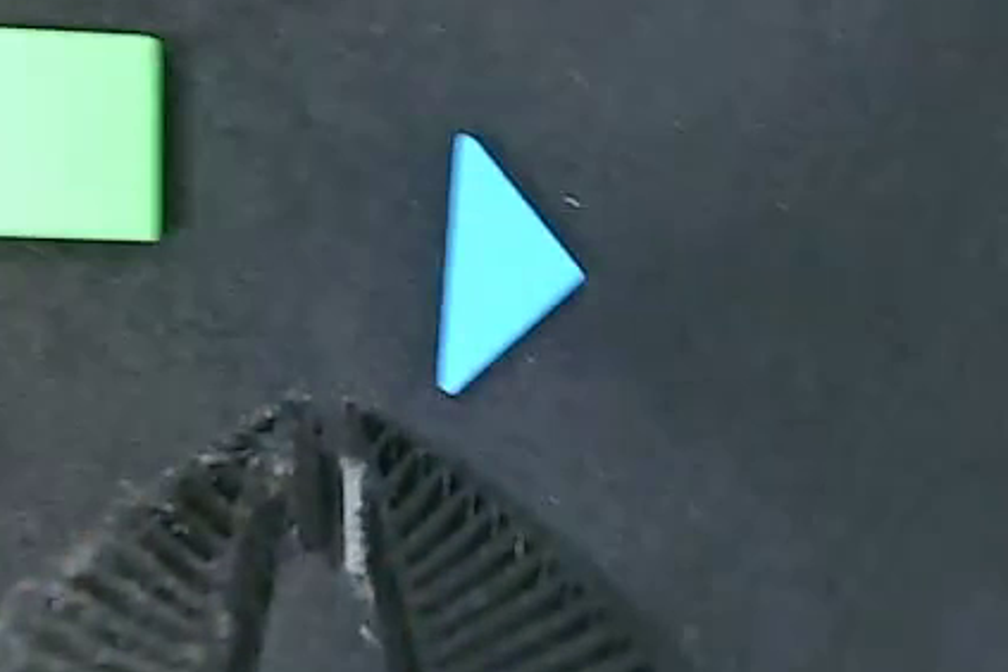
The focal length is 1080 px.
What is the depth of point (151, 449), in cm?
20.8
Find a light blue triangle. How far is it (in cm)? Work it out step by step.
Pixel: (499, 268)
Endpoints: (444, 263), (584, 272)
Apparent span = √((584 - 444)² + (272 - 263)²) = 140 px
Actual span ≈ 2.7 cm
Distance = focal length · actual span / apparent span = 1080 · 2.7 / 140 = 20.8 cm
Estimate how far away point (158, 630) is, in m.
0.092
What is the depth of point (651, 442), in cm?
22.3
